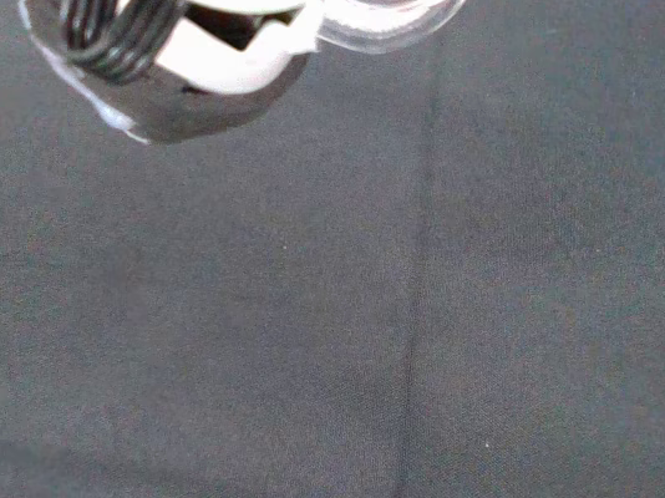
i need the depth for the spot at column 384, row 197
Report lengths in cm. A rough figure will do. 28 centimeters
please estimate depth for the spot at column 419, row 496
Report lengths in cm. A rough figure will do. 22 centimeters
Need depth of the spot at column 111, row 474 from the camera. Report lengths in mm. 219 millimeters
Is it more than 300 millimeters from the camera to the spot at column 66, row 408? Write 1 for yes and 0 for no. 0
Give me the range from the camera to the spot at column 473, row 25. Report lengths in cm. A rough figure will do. 33 centimeters
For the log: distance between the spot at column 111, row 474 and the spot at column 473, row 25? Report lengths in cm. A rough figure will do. 23 centimeters
